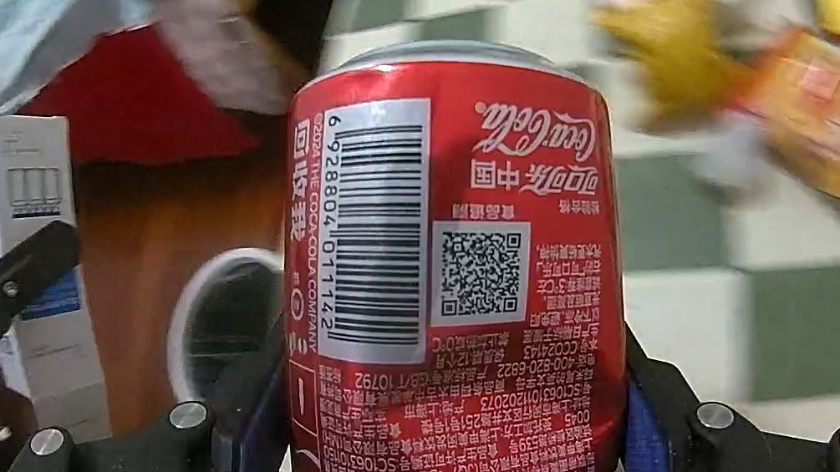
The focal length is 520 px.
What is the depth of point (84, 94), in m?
0.912
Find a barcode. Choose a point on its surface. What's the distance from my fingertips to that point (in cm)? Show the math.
Where the fingertips would meet: at (454, 321), depth ≈ 12.9 cm
Barcode: at (377, 145), depth ≈ 7.8 cm
Ahead = object depth − fingertip depth = 7.8 − 12.9 = -5.1 cm
Right of the fingertips ≈ -1.2 cm
Down from the fingertips ≈ -4.1 cm
Distance = √(ahead² + right² + down²) = √((-5.1)² + (-1.2)² + (-4.1)²) = 6.7 cm
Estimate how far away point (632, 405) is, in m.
0.084
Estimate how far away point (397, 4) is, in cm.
46.7
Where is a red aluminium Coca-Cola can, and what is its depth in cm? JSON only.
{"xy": [455, 334], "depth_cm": 7.3}
